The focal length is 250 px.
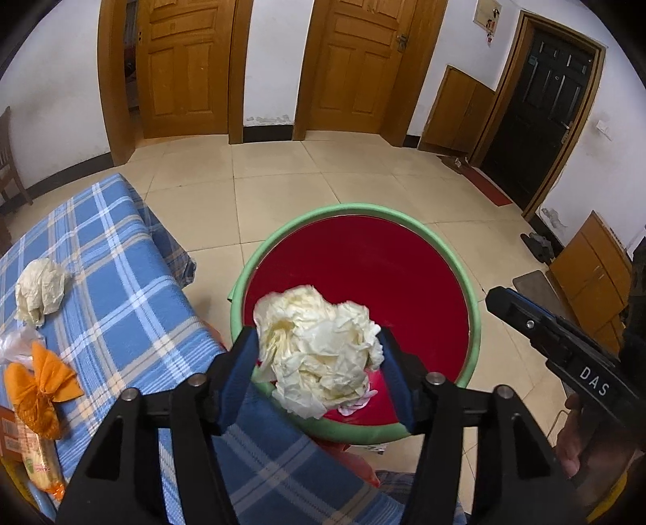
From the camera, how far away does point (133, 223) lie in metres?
0.20

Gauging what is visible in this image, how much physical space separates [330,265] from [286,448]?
0.804ft

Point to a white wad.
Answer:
[359,406]

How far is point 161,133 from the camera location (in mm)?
1454

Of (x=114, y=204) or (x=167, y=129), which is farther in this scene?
(x=167, y=129)

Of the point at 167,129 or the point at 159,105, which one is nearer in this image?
the point at 159,105

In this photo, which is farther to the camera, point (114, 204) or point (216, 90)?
point (216, 90)

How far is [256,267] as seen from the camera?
24.0 centimetres

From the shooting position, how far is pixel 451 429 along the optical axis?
0.163 ft

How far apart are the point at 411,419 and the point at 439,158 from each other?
2457 millimetres

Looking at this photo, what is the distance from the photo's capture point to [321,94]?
156.7 centimetres

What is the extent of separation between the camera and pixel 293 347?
0.11m

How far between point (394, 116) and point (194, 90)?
1.62 m

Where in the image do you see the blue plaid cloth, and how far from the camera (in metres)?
(113,282), 0.152 metres

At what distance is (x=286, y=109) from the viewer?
4.657 ft

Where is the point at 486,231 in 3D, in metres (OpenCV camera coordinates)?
(1.079, -0.232, 1.340)

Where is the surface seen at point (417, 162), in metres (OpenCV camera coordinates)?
(0.788, -0.852, 1.786)

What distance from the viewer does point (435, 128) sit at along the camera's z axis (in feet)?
5.98

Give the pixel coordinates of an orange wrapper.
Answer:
[38,380]

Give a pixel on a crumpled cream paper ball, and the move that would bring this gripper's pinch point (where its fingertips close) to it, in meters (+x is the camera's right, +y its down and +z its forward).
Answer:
[319,351], offset (0.000, 0.001, -0.030)

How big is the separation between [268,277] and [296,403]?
17.9 centimetres
